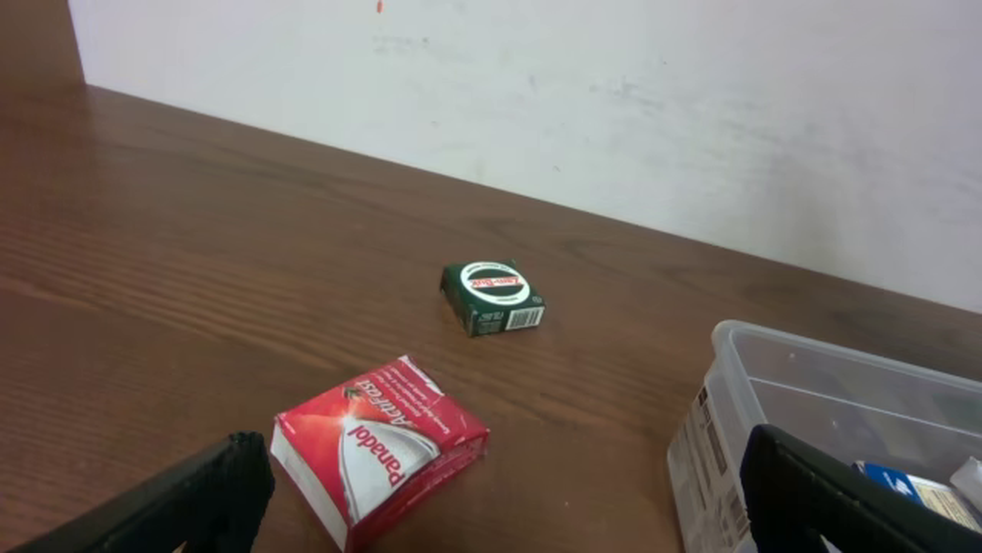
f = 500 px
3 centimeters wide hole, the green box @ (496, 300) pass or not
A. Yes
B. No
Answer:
B
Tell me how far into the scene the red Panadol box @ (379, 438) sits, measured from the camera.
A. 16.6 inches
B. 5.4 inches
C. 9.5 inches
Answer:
C
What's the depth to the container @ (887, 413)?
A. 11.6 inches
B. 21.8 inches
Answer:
A
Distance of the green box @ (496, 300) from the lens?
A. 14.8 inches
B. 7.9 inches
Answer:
A
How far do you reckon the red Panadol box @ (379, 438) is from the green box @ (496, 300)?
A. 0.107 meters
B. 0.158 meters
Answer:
B
